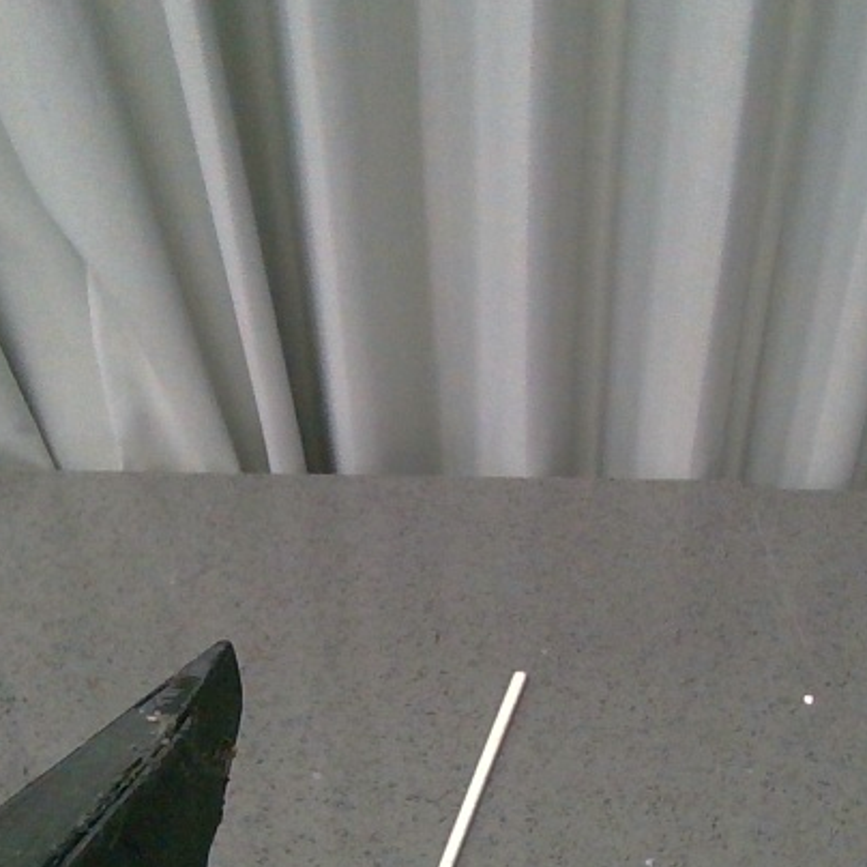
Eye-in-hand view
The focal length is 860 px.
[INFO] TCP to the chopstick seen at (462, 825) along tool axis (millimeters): 193
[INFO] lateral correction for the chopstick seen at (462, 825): left
